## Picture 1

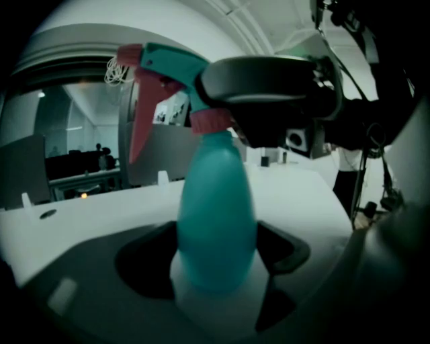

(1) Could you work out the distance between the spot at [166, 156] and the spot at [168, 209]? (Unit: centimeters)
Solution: 24.8 cm
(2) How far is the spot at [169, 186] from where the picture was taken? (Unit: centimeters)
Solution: 37.8 cm
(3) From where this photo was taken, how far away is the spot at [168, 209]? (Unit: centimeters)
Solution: 22.0 cm
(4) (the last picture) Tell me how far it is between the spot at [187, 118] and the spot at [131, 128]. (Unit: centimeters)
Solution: 102.2 cm
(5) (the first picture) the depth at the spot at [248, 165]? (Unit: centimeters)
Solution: 48.6 cm
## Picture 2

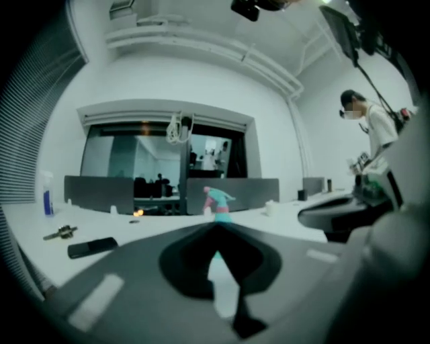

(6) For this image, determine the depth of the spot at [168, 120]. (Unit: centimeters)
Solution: 95.7 cm
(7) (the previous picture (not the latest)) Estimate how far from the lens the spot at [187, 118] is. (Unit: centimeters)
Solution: 115.9 cm
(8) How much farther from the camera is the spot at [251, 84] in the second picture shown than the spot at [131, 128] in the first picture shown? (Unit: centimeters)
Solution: 100.2 cm
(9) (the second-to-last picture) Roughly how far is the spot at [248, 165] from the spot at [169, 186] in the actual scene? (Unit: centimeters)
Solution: 37.4 cm
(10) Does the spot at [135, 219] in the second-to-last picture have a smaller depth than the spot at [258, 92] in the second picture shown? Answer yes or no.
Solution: yes
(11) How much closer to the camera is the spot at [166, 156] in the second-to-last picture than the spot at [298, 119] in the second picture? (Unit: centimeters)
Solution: 108.0 cm
